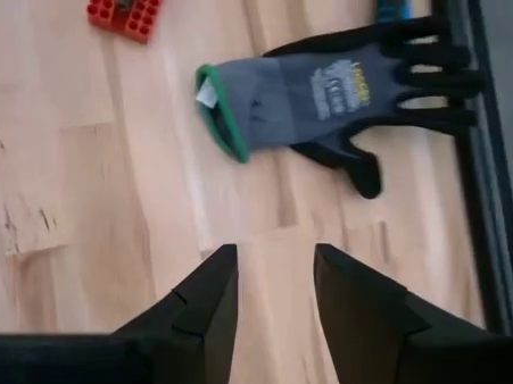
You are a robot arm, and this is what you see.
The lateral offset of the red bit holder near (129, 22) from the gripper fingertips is 9.0 centimeters left.
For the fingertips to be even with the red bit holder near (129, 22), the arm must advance 19.7 centimeters.
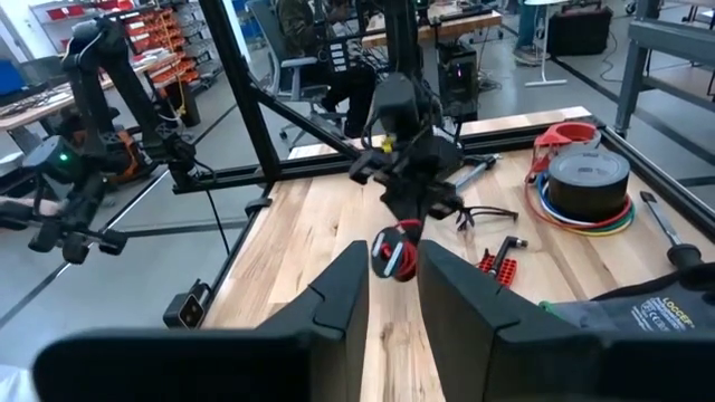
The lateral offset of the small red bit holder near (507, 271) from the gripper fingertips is 19.5 centimeters right.
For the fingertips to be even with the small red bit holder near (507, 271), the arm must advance 32.9 centimeters.
